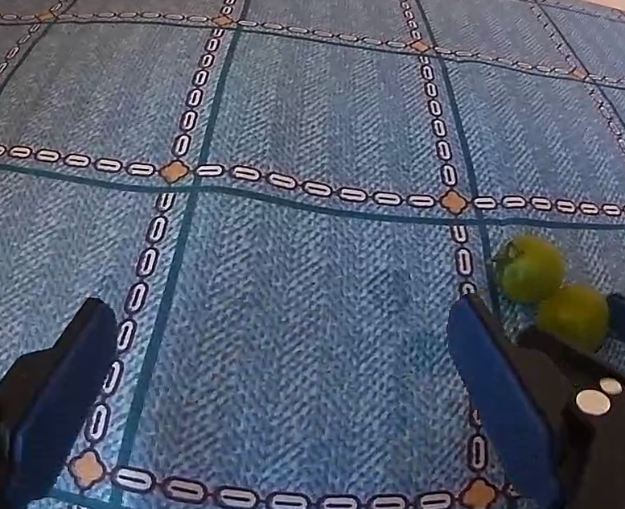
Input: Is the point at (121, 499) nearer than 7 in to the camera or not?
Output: Yes.
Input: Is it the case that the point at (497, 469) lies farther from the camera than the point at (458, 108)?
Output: No.
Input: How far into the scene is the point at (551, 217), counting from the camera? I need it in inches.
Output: 8.7 in.
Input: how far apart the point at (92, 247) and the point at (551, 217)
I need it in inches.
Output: 8.2 in.
